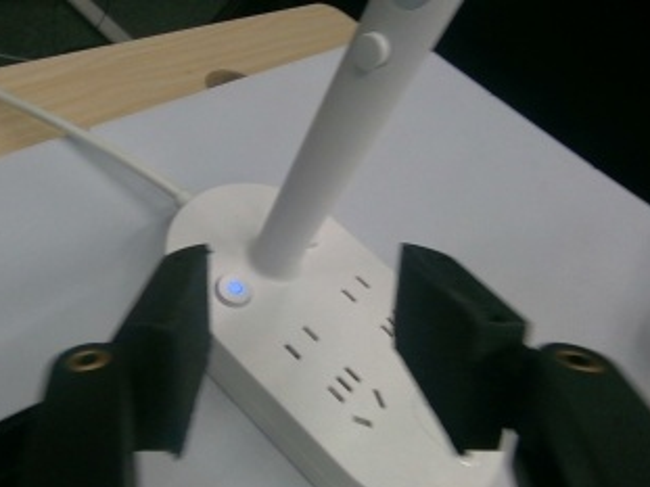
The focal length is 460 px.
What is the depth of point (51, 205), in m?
0.231
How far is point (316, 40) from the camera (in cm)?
48.2
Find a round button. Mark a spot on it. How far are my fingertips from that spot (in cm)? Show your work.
Where the fingertips would meet: at (302, 281), depth ~ 11.4 cm
Round button: at (368, 55), depth ~ 12.4 cm
Forward = object depth - fingertip depth = 12.4 - 11.4 = 1.0 cm
Right of the fingertips ~ 1.9 cm
Down from the fingertips ~ -6.1 cm
Straight-line distance = sqrt(forward**2 + right**2 + down**2) = sqrt(1.0**2 + 1.9**2 + (-6.1)**2) = 6.5 cm
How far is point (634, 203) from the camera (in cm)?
42.8
